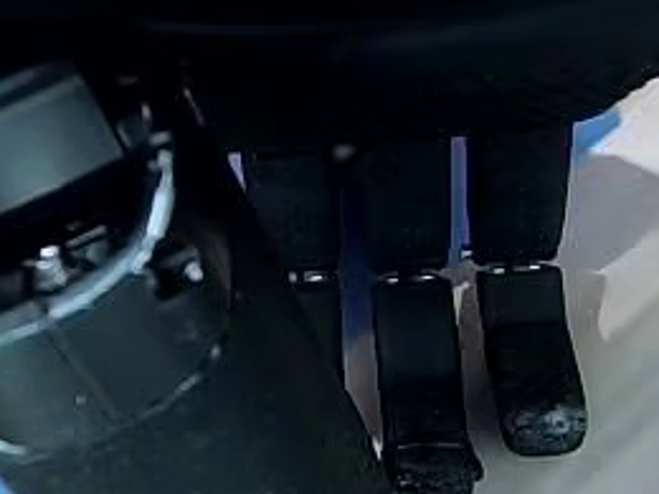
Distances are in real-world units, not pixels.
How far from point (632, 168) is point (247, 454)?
approx. 5.4 inches

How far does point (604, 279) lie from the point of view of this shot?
approx. 6.1 inches

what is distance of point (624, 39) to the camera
approx. 2.6 inches

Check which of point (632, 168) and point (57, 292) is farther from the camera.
point (632, 168)

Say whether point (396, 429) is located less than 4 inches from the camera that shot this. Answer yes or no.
no

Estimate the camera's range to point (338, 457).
approx. 2.6 inches

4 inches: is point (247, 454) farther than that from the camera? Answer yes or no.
no

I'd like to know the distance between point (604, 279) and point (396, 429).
approx. 2.3 inches

